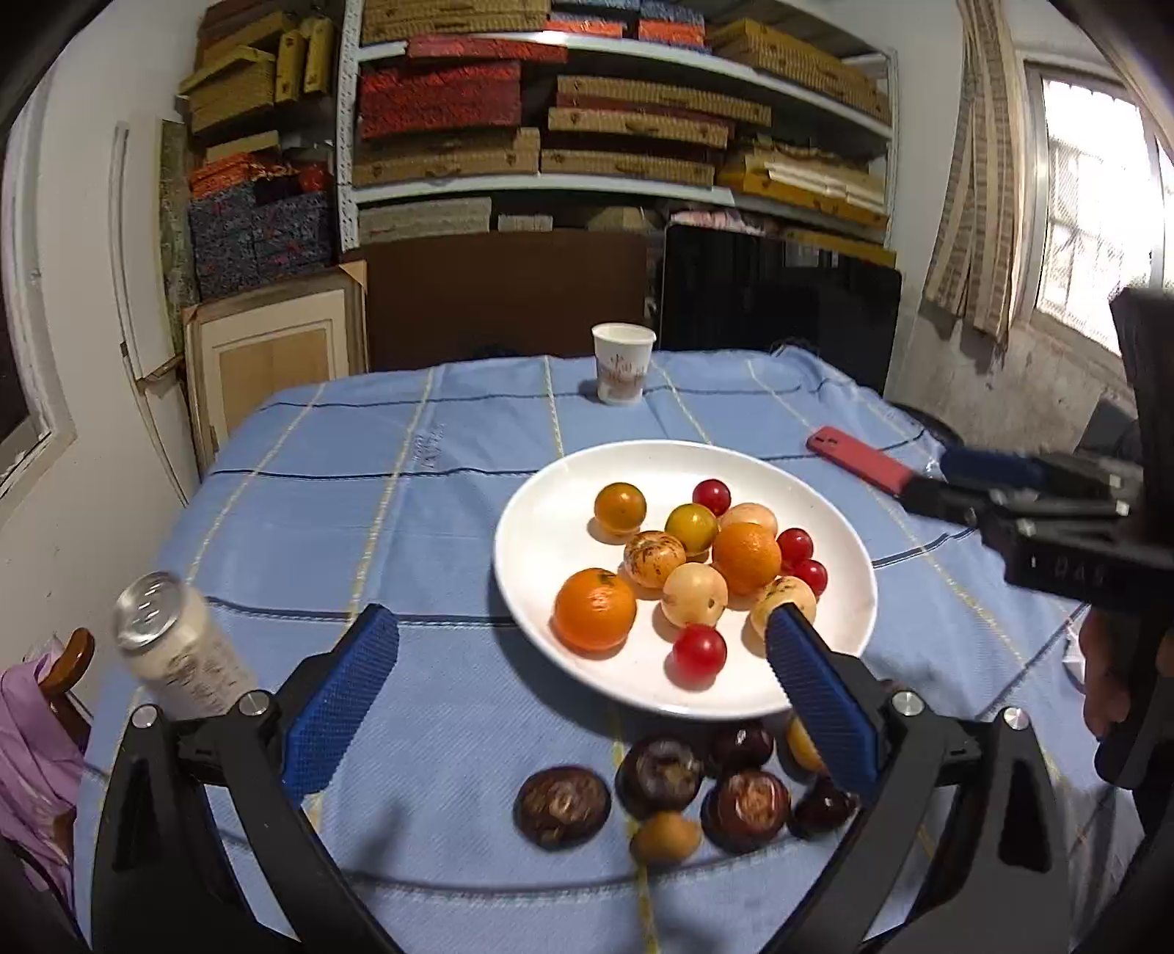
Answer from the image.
Question: From what you can see, is the paper cup too wide to fit between fingers opened to 0.09 m?
Options: Yes | No
Answer: No

Question: Along the camera's axes, how far is it from the red tomato at (711, 492) to the paper cup at (621, 346) in each of left/right, up/down and forward/back?
Options: right by 0.053 m / down by 0.156 m / forward by 0.145 m | left by 0.053 m / up by 0.156 m / forward by 0.145 m | left by 0.053 m / down by 0.156 m / forward by 0.145 m | right by 0.053 m / up by 0.156 m / forward by 0.145 m
Answer: left by 0.053 m / up by 0.156 m / forward by 0.145 m

Question: to bring the white plate at (544, 541) to the paper cup, closer to camera or farther from camera?
Options: farther | closer
Answer: farther

Question: On screen, is the paper cup positioned down or up compared with the white plate at (544, 541)?
Options: down | up
Answer: up

